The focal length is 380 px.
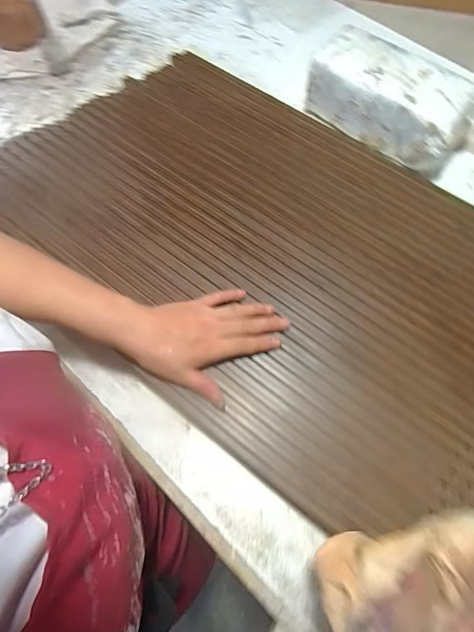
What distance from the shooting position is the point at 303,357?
42.8 centimetres

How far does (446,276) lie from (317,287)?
16.6cm

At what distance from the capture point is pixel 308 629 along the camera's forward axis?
37.1cm

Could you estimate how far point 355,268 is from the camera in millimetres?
464

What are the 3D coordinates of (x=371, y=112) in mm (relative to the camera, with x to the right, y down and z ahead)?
(205, -310, 534)

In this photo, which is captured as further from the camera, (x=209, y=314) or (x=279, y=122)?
(x=279, y=122)

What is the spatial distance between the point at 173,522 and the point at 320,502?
0.213 meters

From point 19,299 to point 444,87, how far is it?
1.953ft

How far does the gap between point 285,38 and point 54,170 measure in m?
0.534

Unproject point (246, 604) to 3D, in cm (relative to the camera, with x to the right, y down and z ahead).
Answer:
(3.6, 80.8, 113.1)

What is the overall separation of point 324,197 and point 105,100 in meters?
0.383

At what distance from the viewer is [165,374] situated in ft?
1.326

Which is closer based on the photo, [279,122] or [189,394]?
[189,394]

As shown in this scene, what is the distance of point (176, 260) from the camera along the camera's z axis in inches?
18.90

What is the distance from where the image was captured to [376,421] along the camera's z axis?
1.322 ft

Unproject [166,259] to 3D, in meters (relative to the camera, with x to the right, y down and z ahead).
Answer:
(-0.086, -0.075, 0.482)

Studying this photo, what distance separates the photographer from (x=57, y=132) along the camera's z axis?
1.891ft

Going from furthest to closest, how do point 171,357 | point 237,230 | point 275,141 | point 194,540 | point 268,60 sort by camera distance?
point 268,60
point 194,540
point 275,141
point 237,230
point 171,357

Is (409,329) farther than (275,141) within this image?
No

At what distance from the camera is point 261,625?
110.2 cm

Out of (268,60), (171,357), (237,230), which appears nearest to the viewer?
(171,357)

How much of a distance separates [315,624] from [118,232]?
1.565 feet

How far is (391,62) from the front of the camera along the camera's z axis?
50.9 cm
